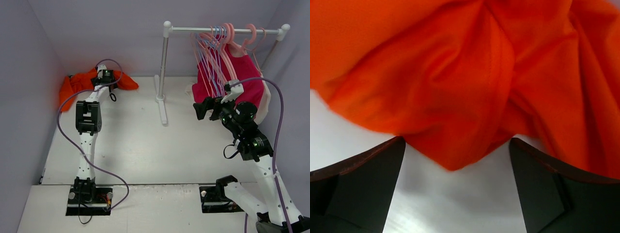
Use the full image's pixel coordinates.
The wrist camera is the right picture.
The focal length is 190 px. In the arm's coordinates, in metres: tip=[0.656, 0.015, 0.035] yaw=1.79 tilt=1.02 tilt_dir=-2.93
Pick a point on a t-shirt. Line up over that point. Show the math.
T-shirt: pixel (470, 72)
Going straight down, the gripper lands at: (455, 140)
Error right in the picture ≈ 0.010 m
Error up in the picture ≈ 0.046 m
Picture right, in the arm's axes = (cos(yaw), sin(yaw)) = (cos(1.79), sin(1.79)) = (-0.217, 0.976)
Picture up, in the arm's axes = (-sin(yaw), cos(yaw)) = (-0.976, -0.217)
Move = error right * picture right + error up * picture up = 0.010 * (-0.217, 0.976) + 0.046 * (-0.976, -0.217) = (-0.047, 0.000) m
Target = tip + move = (0.656, 0.015) + (-0.047, 0.000) = (0.609, 0.015) m
Length of the move = sqrt((-0.047)^2 + 0.000^2) = 0.047 m
Lined up before moving (within 0.02 m)? 0.047 >= 0.02, so no
